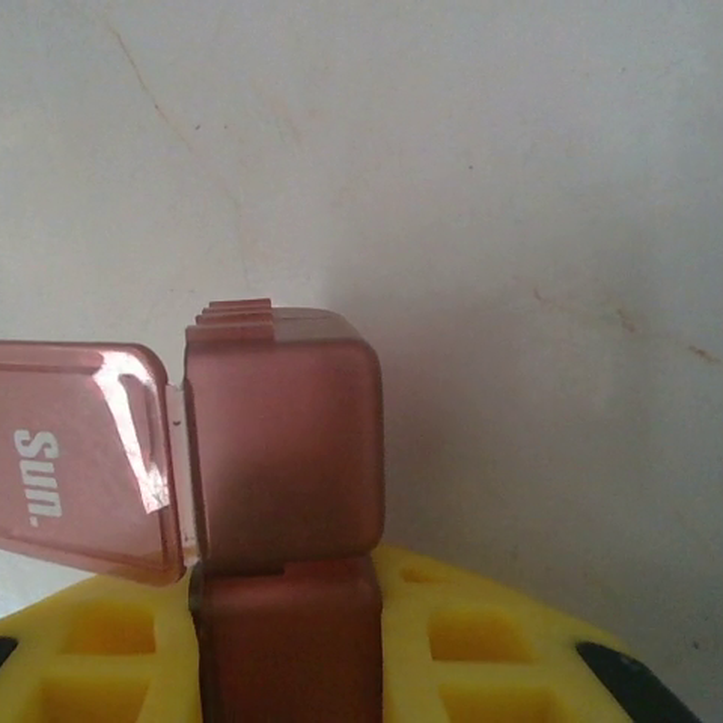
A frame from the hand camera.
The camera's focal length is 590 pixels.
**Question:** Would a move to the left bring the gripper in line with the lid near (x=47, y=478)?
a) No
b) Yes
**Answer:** b) Yes

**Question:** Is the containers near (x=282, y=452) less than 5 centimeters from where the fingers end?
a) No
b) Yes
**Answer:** b) Yes

